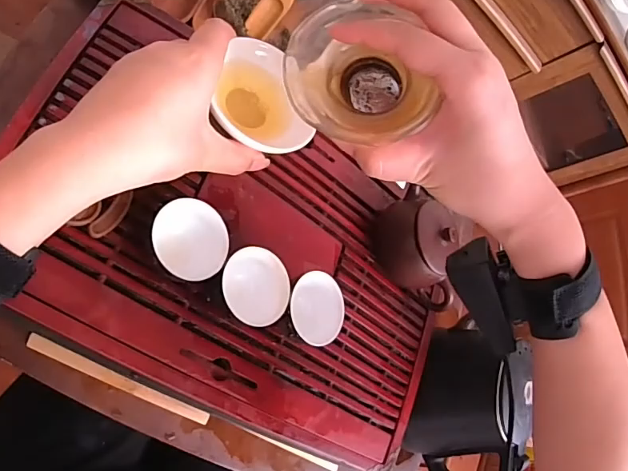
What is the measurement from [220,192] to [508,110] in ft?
0.746

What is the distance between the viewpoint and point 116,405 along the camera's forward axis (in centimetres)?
33.4

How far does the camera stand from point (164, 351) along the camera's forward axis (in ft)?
1.037

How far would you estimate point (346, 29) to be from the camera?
0.793ft

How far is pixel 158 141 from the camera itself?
22.6 centimetres

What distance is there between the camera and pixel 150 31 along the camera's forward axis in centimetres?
36.9

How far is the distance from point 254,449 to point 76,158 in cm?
30.9

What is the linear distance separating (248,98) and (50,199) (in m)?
0.164

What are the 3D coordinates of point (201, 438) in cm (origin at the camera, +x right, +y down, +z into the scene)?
(-8.8, 16.8, 37.3)

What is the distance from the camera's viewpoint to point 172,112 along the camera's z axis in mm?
230

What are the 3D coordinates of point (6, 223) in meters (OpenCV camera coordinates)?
(-0.128, -0.008, 0.179)

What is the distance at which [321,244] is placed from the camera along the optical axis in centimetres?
42.5

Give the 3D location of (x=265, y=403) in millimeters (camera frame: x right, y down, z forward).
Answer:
(-34, 128, 360)

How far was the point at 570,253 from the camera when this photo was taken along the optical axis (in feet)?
0.768

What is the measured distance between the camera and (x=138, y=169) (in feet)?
0.720

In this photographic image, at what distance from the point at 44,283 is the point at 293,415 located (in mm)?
217
